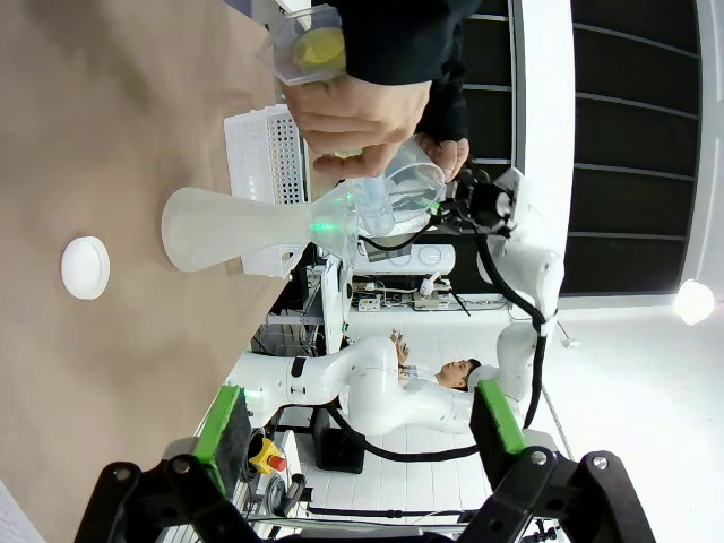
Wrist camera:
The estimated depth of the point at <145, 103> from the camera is 1.2 feet.
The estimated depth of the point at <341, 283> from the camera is 8.0 feet.
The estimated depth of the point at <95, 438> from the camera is 1.0 feet.
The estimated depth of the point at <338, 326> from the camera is 7.9 feet.
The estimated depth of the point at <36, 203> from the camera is 0.8 feet.
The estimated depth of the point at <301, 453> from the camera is 10.3 feet.
